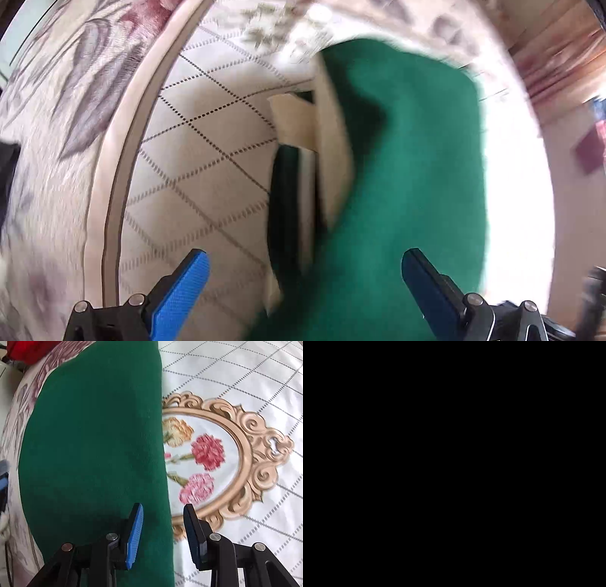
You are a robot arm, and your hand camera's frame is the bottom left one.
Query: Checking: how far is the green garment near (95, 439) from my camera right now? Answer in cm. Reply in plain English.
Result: The green garment near (95, 439) appears at a camera distance of 12.7cm.
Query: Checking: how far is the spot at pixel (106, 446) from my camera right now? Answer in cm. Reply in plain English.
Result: The spot at pixel (106, 446) appears at a camera distance of 12.3cm.
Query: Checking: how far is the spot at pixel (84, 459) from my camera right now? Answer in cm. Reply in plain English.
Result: The spot at pixel (84, 459) appears at a camera distance of 12.2cm.
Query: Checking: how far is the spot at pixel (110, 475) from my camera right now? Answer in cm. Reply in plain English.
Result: The spot at pixel (110, 475) appears at a camera distance of 11.5cm.
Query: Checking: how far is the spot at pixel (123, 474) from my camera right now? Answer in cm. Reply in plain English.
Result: The spot at pixel (123, 474) appears at a camera distance of 11.4cm.
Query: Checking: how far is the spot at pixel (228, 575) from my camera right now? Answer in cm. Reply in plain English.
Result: The spot at pixel (228, 575) appears at a camera distance of 3.7cm.
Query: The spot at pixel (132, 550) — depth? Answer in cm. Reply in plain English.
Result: From the lens, the spot at pixel (132, 550) is about 6.6cm away.
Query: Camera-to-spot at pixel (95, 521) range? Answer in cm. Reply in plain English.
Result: Measured from the camera, the spot at pixel (95, 521) is 10.6cm away.
